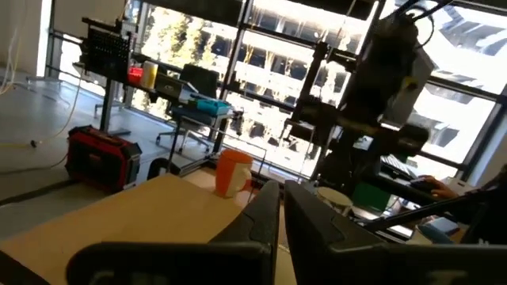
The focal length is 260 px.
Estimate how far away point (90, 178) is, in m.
1.891
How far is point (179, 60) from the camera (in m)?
3.577
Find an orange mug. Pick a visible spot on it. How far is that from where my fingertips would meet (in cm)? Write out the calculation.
Where the fingertips would meet: pixel (279, 190), depth ≈ 11.0 cm
Orange mug: pixel (233, 178), depth ≈ 62.2 cm
Forward = object depth − fingertip depth = 62.2 − 11.0 = 51.2 cm
Right of the fingertips ≈ -6.5 cm
Down from the fingertips ≈ 6.2 cm
Straight-line distance = √(forward² + right² + down²) = √(51.2² + (-6.5)² + 6.2²) = 52.0 cm
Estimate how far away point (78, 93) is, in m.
3.661
